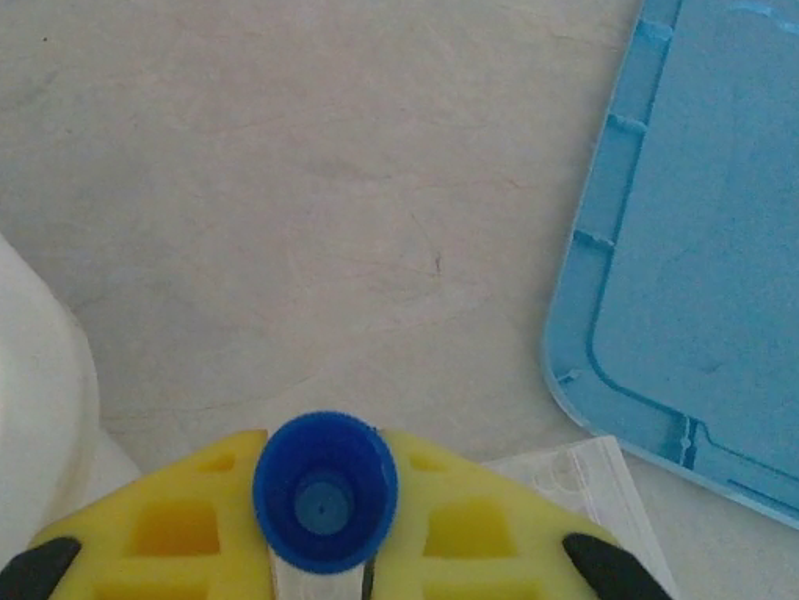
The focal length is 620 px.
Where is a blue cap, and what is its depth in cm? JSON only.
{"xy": [325, 475], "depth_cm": 7.0}
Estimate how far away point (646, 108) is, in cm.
32.6
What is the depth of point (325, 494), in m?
0.070
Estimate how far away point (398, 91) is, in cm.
33.8
